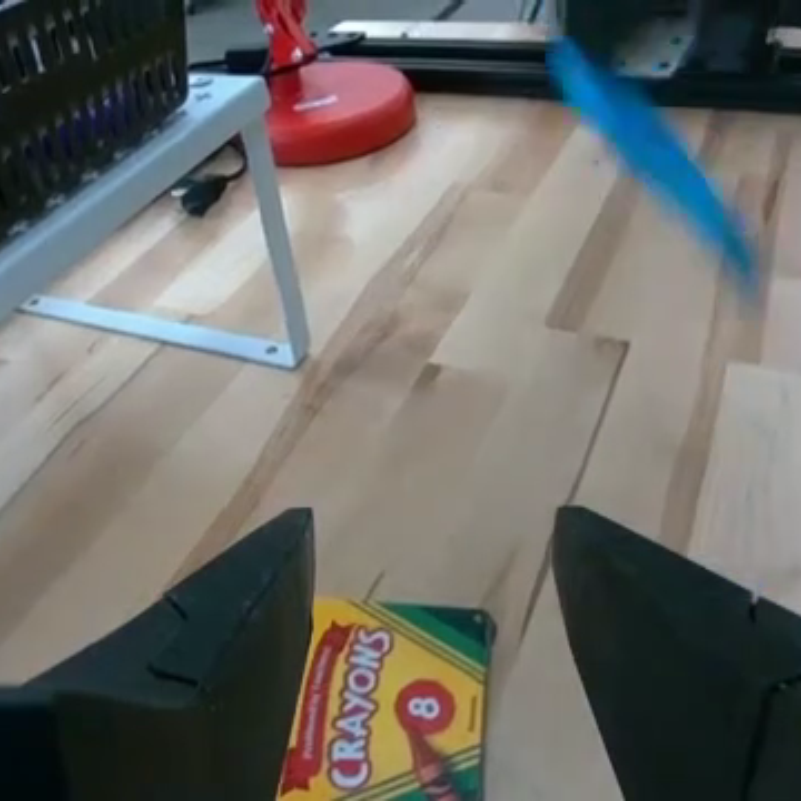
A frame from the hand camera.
To center the crayon box seen at (386, 710) on the tool axis, the gripper moves 0.007 metres to the left and 0.107 metres down.
In the gripper's forward direction, the gap from the tips to the crayon box seen at (386, 710) measures 0.079 metres.
